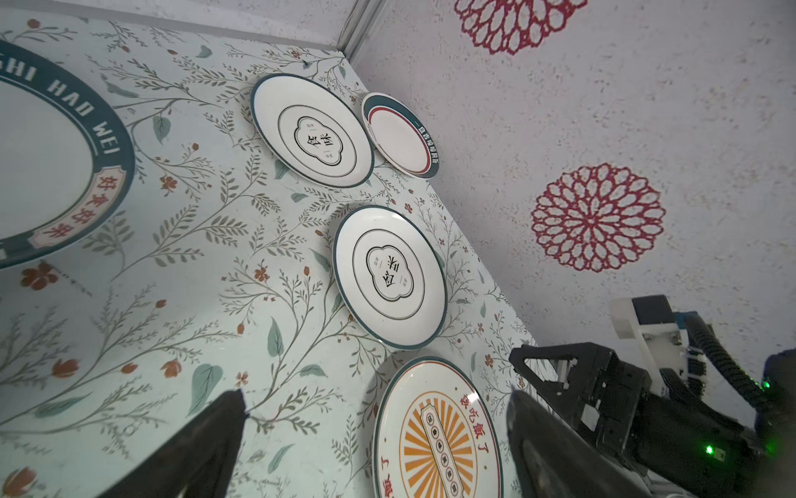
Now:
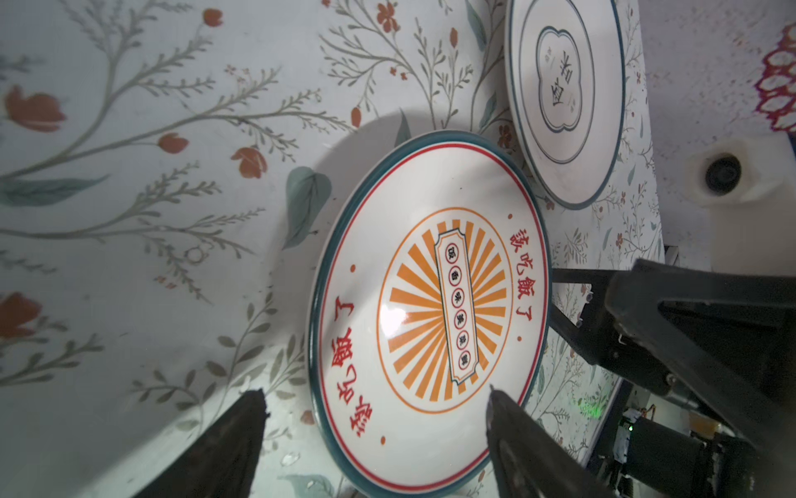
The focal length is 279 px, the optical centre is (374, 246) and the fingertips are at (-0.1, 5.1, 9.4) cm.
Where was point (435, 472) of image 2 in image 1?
out of view
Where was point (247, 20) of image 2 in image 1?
[179, 299]
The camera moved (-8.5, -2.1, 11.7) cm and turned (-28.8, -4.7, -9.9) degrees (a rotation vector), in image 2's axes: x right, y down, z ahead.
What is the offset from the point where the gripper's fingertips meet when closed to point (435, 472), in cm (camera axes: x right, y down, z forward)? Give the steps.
Match in image 1: out of view, so can't triangulate
Estimated depth ≈ 15.0 cm
Right of the camera ≈ 3.4 cm
Down from the camera ≈ 11.4 cm
Offset = (right, down, depth) − fingertips = (3.4, 11.4, 15.0) − (-0.1, 5.1, 9.4) = (3.5, 6.3, 5.6) cm
Is that point where the fingertips would close? no
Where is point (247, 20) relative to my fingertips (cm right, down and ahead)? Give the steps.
Match in image 1: (179, 299)
Lens distortion: small, but non-square pixels can throw off triangulation
Estimated depth ≈ 10.4 cm
Right of the camera ≈ -4.7 cm
Down from the camera ≈ -8.0 cm
Offset = (right, down, depth) − fingertips = (-4.7, -8.0, 10.4) − (-0.1, 5.1, 9.4) = (-4.6, -13.1, 1.0) cm
Is that point where the fingertips would close? no
